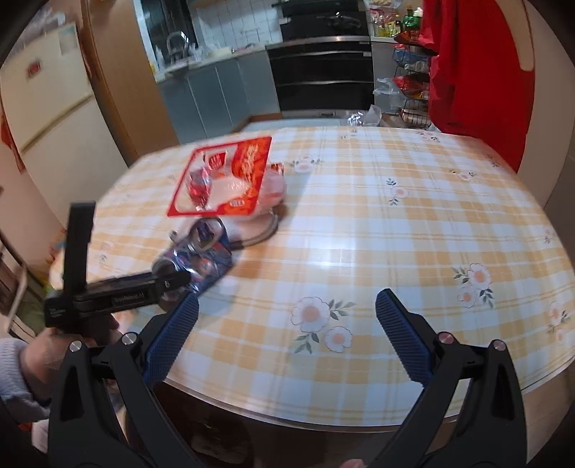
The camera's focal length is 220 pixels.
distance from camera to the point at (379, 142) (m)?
0.431
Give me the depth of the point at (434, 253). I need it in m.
0.228
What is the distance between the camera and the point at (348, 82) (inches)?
60.9
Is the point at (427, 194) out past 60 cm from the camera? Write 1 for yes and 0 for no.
0
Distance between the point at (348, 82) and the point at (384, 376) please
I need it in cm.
202.7
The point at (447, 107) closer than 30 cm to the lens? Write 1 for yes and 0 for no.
0
